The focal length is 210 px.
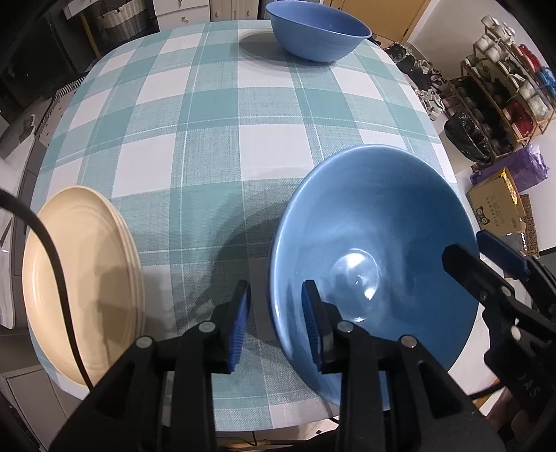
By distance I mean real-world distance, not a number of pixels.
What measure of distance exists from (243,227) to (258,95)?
17.4cm

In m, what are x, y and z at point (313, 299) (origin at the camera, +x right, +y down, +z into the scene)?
(0.017, 0.032, 0.096)

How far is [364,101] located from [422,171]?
20.0 centimetres

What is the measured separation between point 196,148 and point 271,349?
213 mm

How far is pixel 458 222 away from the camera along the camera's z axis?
12.5 cm

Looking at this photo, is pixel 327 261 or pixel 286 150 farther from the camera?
pixel 286 150

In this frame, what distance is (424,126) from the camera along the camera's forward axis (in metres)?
0.269

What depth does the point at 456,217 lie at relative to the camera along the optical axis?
126 mm

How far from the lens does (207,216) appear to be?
0.191 meters

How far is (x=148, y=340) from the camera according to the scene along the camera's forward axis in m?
0.062

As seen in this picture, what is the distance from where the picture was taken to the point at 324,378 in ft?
0.291

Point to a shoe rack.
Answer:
(504, 87)

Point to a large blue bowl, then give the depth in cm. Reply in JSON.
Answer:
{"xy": [375, 243], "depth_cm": 17.4}

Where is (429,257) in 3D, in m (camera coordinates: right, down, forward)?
(0.136, 0.024, 0.153)

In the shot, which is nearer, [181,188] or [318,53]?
[181,188]

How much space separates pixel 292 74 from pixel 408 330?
34.7 cm

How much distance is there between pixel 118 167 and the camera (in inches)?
7.50

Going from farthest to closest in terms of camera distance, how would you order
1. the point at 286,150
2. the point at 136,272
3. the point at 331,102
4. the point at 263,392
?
the point at 331,102 > the point at 286,150 > the point at 263,392 > the point at 136,272

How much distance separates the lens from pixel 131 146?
19.8 centimetres
